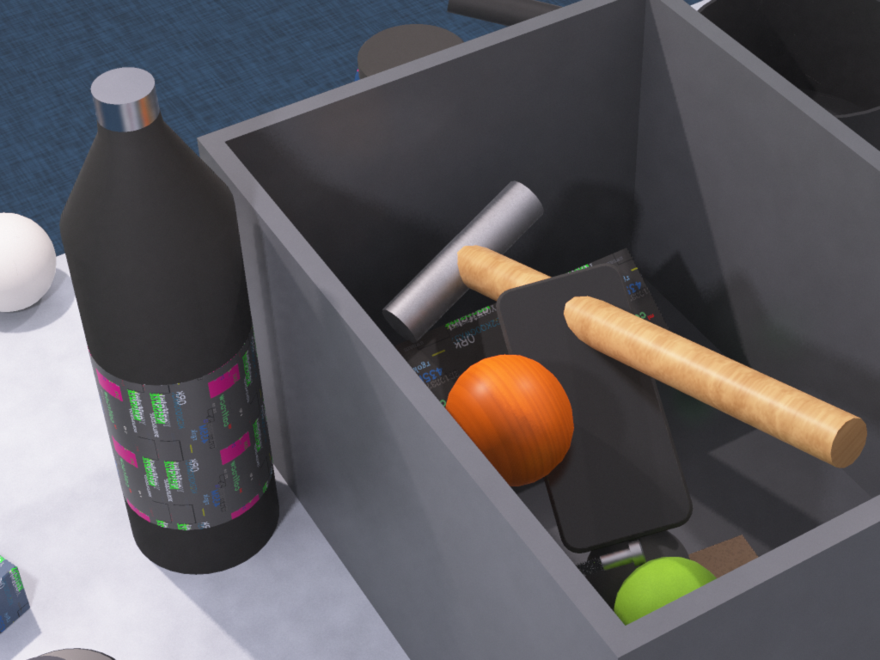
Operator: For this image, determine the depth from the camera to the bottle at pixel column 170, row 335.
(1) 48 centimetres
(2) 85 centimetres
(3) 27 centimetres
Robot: (2) 85 centimetres
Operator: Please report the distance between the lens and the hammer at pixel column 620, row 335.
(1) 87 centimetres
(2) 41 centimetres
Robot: (1) 87 centimetres
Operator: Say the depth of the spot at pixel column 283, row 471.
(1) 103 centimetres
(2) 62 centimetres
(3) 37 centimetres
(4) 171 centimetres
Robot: (1) 103 centimetres
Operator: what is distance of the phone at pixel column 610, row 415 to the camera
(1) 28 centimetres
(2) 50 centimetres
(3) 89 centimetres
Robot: (3) 89 centimetres
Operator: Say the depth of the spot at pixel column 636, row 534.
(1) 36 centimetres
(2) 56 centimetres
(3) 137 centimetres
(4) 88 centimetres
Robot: (4) 88 centimetres
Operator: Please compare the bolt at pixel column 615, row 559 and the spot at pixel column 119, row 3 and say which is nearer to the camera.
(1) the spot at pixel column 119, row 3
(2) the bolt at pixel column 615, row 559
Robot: (2) the bolt at pixel column 615, row 559
